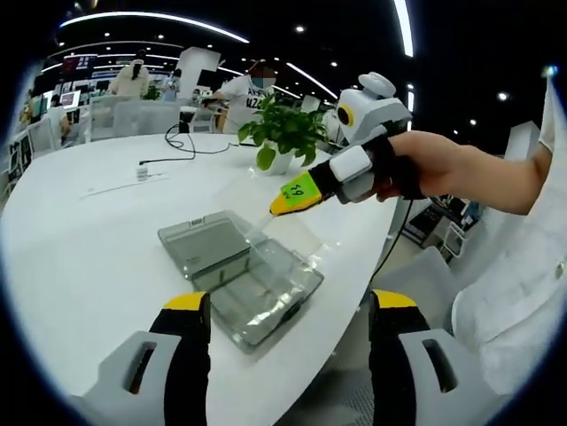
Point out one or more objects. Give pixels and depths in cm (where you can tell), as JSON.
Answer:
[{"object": "shallow clear plastic box", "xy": [265, 297]}, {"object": "green potted plant", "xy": [283, 133], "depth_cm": 65.0}]

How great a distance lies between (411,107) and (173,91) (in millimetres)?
5820

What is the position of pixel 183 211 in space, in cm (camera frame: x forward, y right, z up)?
(37.2, -23.3, 0.1)

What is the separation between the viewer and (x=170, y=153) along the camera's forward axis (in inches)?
24.62

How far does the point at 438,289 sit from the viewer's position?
0.192 metres

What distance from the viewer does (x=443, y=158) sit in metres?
0.131

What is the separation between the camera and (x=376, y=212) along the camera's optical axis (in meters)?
0.784

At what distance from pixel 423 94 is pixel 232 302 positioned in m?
5.111

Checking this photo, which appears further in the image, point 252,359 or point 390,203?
point 390,203

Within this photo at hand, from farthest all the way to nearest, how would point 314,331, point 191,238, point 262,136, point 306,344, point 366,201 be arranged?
point 366,201 → point 262,136 → point 191,238 → point 314,331 → point 306,344

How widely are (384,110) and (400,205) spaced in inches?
51.32

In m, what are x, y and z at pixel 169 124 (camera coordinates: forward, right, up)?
(0.899, -0.736, 0.543)

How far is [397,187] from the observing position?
199 millimetres

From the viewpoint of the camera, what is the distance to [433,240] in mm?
2323

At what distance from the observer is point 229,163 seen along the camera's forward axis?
2.340 feet

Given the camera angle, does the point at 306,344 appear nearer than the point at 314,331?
Yes

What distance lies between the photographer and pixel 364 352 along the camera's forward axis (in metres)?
0.192

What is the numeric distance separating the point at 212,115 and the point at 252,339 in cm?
335.0
